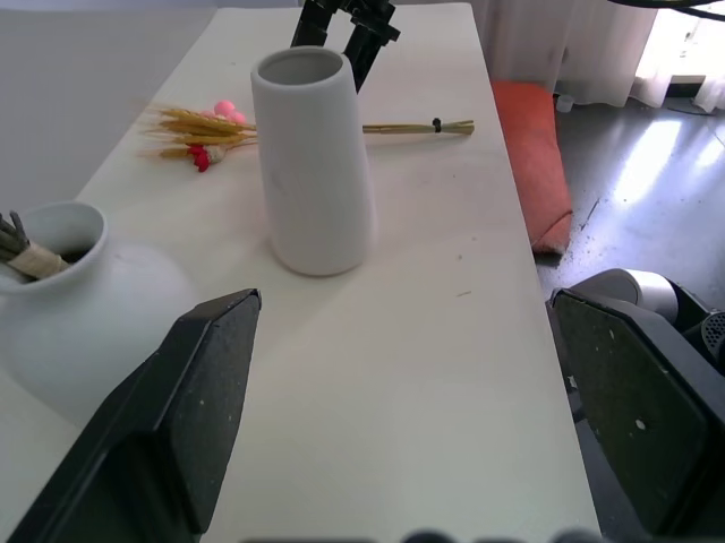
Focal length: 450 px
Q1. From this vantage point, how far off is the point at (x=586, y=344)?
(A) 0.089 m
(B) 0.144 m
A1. (A)

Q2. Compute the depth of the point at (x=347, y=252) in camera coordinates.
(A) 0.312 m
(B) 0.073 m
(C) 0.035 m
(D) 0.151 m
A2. (A)

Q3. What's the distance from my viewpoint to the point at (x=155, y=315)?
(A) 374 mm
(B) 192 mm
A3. (B)

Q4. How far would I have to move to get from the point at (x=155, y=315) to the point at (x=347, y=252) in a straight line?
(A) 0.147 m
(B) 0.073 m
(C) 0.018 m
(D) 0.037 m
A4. (A)

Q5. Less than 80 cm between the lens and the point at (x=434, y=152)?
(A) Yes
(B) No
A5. (A)

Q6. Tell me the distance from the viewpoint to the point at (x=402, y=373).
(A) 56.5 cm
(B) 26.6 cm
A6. (B)

